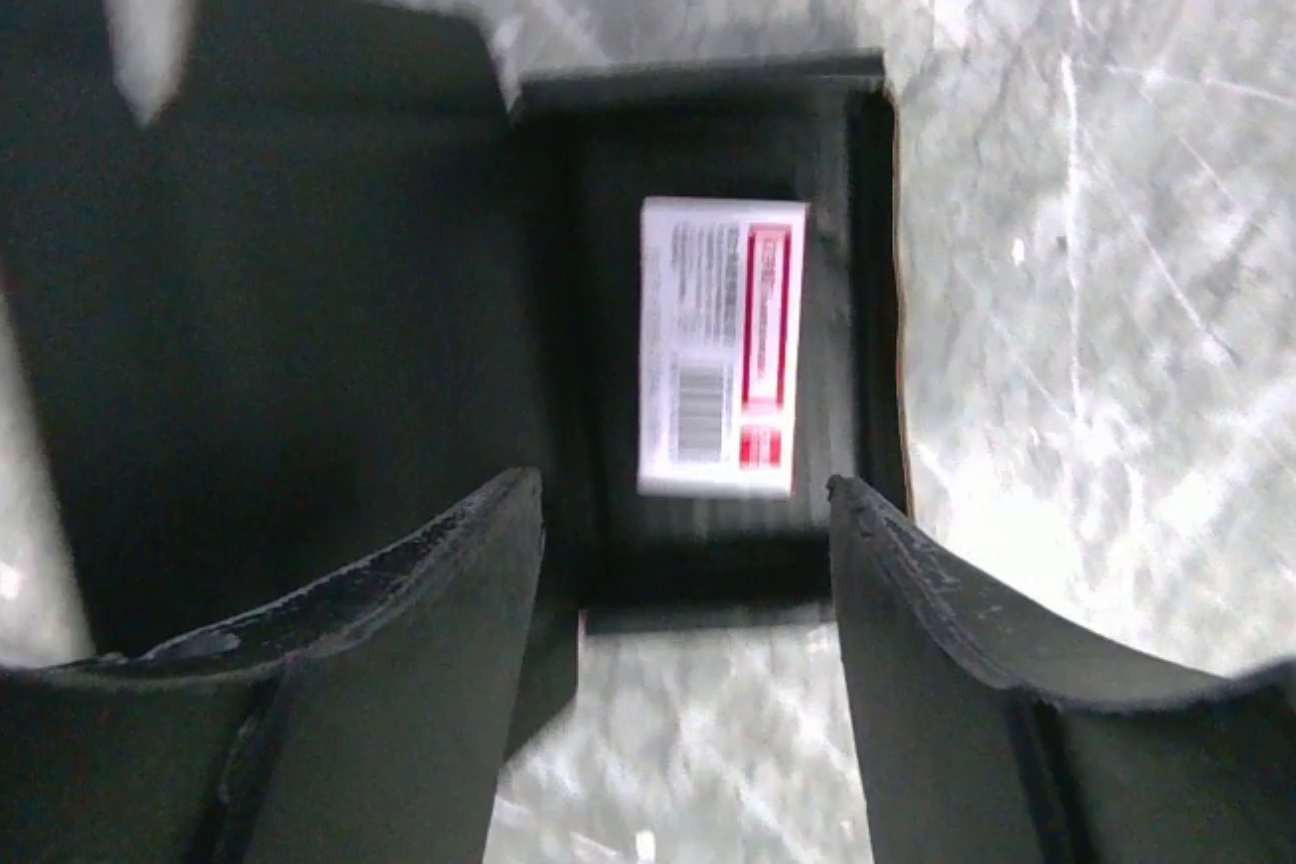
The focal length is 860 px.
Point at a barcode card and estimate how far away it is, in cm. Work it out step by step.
Location: (718, 243)
Edge pixels: (641, 345), (796, 351)
Size in the image = sqrt((796 - 641)**2 + (351 - 345)**2) = 155 px
True size ~ 3.7 cm
Distance from the camera = focal length * true size / size in the image = 860 * 3.7 / 155 = 20.5 cm
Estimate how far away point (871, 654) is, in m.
0.108
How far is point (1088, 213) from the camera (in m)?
0.213
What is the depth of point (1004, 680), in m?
0.066
